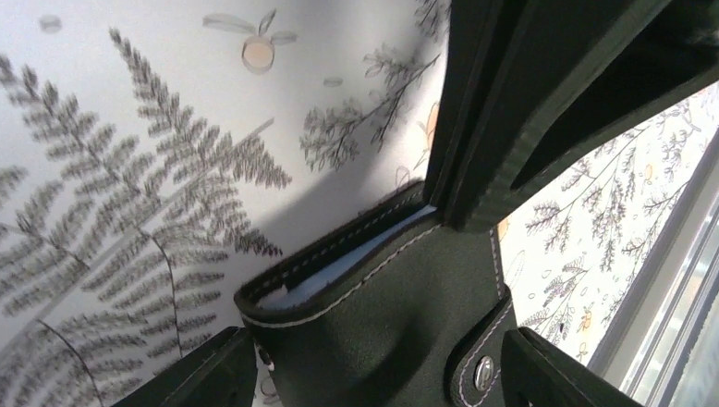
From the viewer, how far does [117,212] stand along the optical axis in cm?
8.7

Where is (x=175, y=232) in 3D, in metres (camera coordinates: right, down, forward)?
(-0.043, 0.007, 0.094)

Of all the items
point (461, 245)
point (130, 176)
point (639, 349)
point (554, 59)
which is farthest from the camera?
point (639, 349)

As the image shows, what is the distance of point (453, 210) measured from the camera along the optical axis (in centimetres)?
9.5

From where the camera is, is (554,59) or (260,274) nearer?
(554,59)

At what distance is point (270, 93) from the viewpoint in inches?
4.04

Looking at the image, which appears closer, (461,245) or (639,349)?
(461,245)

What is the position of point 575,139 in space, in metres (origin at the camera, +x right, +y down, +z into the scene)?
(0.051, -0.015, 0.092)

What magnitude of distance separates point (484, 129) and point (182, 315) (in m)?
0.081

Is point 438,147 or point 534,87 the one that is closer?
point 534,87

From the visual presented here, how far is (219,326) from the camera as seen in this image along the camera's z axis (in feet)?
0.332

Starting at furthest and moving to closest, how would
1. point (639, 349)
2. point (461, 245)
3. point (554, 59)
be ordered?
point (639, 349) → point (461, 245) → point (554, 59)

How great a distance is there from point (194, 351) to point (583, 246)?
18.2 cm

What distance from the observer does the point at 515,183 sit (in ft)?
0.311

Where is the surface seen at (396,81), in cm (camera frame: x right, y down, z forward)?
(1.1, -3.7, 12.3)

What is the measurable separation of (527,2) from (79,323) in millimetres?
111

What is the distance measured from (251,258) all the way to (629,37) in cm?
9.2

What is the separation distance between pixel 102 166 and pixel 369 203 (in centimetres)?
6.8

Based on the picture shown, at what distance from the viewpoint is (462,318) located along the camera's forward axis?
0.369 ft

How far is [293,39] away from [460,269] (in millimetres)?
76

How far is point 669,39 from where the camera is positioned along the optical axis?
8.4 cm

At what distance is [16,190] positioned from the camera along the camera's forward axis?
0.078 metres

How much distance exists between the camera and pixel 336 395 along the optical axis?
9.6 centimetres
